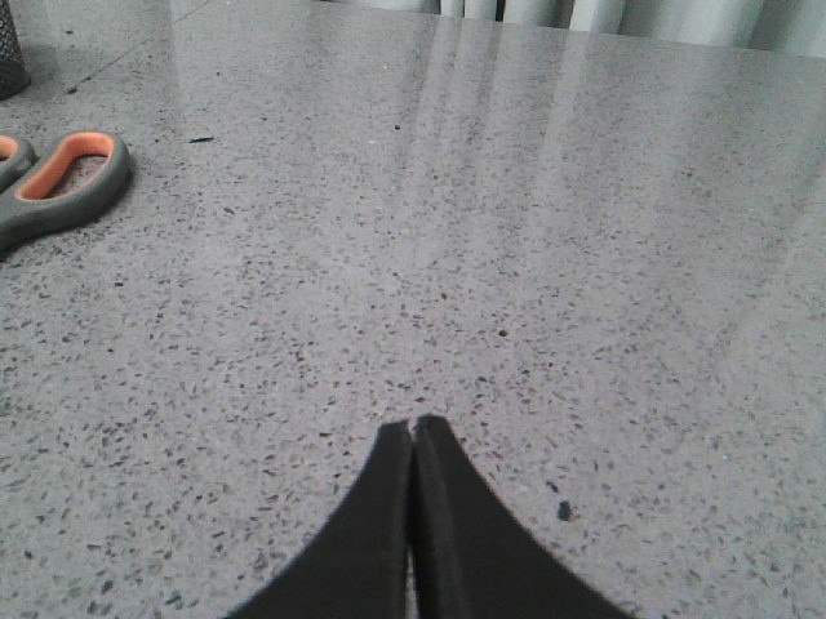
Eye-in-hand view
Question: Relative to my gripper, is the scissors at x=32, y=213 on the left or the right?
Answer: left

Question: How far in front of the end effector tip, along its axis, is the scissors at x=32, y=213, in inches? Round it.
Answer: 5

